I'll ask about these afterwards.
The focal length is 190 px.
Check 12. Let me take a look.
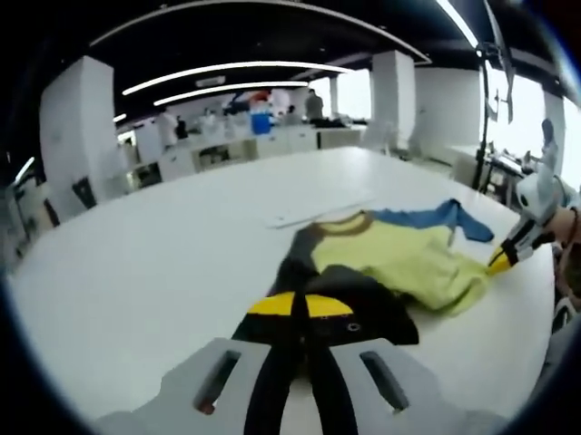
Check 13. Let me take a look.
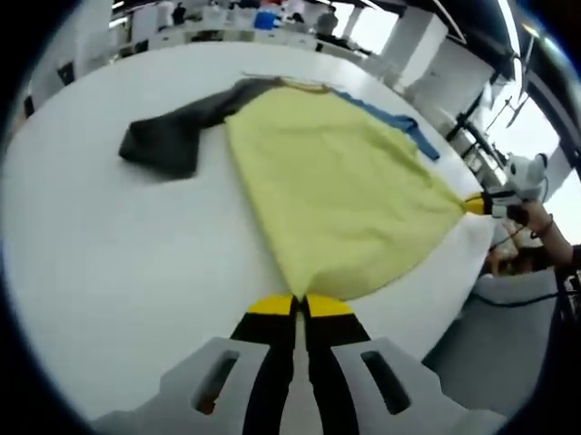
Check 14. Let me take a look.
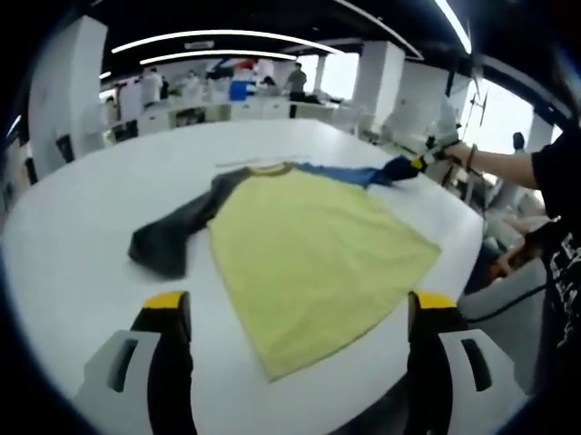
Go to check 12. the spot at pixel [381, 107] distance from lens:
3.73 m
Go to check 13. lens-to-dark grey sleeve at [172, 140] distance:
0.17 m
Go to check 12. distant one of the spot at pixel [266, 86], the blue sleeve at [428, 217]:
the spot at pixel [266, 86]
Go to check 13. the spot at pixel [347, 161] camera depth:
0.23 m
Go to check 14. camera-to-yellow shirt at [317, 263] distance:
0.27 m
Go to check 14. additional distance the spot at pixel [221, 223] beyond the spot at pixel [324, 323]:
0.11 m
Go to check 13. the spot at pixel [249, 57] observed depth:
0.45 m
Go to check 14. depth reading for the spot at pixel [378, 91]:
3.40 m
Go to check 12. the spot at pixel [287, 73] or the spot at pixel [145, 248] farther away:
the spot at pixel [287, 73]
